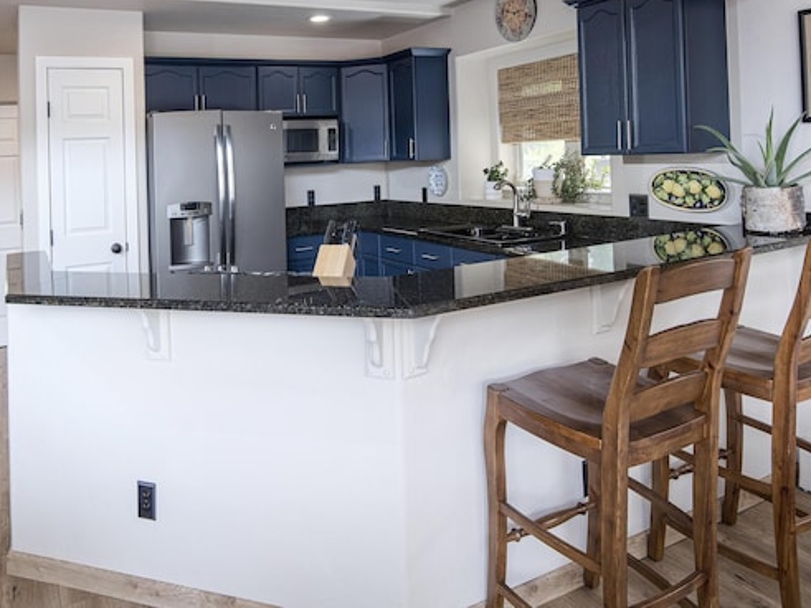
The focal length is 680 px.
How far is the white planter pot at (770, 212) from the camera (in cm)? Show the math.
Opposite edges: (741, 209), (805, 209)
True size ≈ 24.6 cm
Apparent size = 805 - 741 = 64 px
Depth = focal length · true size / apparent size = 680 · 24.6 / 64 = 261.4 cm
